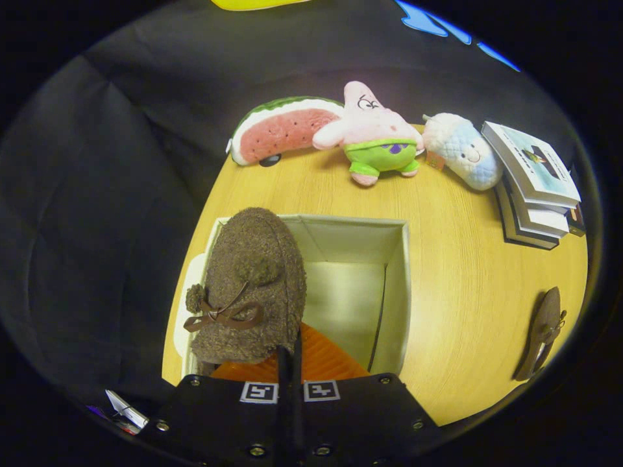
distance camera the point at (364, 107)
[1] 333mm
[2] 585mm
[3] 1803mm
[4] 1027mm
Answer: [1] 333mm
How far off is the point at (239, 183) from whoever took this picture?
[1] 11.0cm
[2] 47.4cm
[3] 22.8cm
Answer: [2] 47.4cm
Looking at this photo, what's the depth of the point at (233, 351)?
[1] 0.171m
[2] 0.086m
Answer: [2] 0.086m
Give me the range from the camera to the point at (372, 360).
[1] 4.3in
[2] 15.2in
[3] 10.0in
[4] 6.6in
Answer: [3] 10.0in
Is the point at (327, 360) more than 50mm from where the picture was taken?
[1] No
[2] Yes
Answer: [2] Yes
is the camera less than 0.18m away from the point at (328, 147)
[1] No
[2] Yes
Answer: [1] No
